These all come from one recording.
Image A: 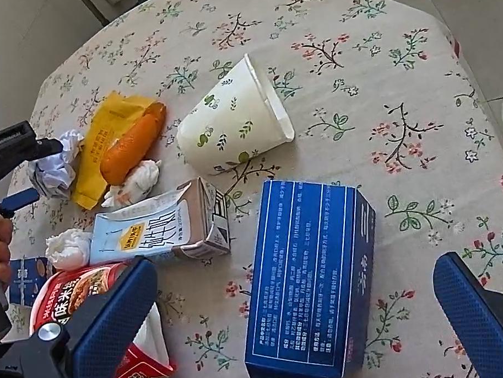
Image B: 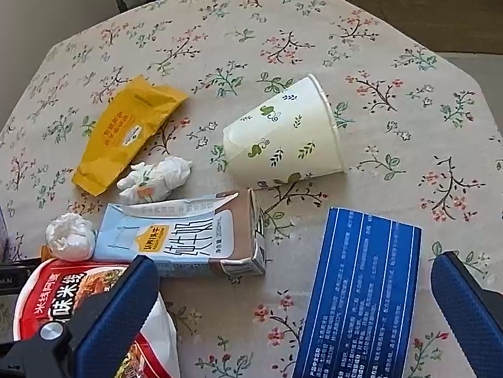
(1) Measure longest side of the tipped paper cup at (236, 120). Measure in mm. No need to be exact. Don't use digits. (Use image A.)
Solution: ninety-three millimetres
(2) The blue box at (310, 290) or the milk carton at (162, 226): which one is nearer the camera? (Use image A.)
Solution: the blue box
